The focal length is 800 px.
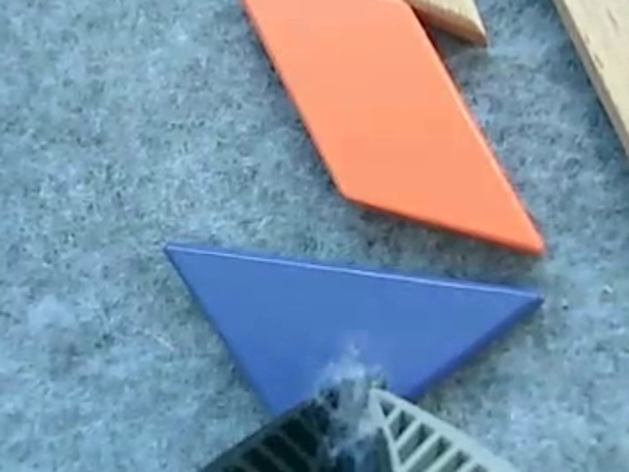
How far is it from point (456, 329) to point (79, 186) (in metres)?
0.08

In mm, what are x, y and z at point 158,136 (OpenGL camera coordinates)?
(-29, 19, -158)

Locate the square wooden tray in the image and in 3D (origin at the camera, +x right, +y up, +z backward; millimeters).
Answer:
(628,81), at (50, 25, -126)

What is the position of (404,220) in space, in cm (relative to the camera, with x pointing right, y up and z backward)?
(1.6, 0.3, -14.2)

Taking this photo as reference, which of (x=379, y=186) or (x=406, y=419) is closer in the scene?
(x=406, y=419)

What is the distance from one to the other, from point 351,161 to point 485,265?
0.03 metres

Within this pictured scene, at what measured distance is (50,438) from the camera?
154mm

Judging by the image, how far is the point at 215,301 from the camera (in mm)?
139

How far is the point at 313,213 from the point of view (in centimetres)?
14.7

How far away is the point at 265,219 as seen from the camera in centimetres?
15.0

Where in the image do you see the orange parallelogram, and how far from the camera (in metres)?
[383,109], 0.136 metres

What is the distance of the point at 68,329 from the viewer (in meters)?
0.16

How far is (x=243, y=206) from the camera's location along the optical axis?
0.15 meters

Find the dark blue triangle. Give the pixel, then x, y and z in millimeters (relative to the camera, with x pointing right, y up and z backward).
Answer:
(343, 319), at (5, -14, -133)

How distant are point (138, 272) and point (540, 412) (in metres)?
0.08

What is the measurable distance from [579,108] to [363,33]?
1.54 inches

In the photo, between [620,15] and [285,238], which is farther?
[285,238]

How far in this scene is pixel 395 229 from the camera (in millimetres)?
142

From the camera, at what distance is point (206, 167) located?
0.15 metres
